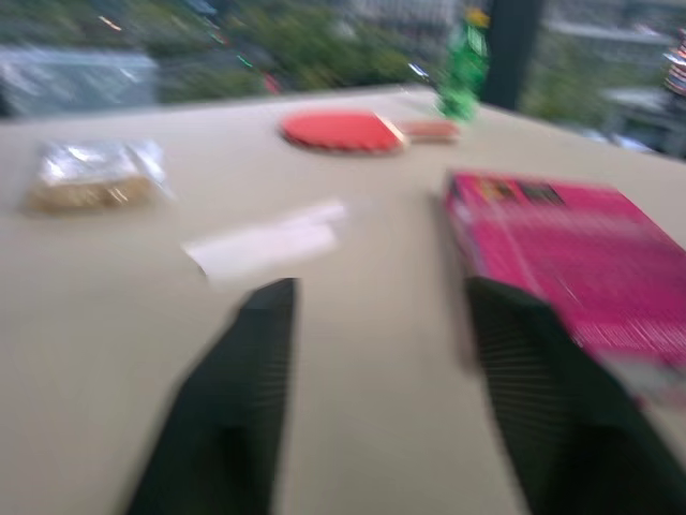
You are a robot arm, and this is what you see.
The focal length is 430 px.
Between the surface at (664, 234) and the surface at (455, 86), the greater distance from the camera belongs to the surface at (455, 86).
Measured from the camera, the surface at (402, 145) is 19.6 inches away.
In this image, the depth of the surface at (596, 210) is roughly 13.1 inches.
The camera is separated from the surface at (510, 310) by 3.2 inches.
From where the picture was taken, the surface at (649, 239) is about 11.8 inches away.
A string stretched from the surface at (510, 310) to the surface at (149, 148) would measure 15.9 inches.
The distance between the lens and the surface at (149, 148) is 15.8 inches.
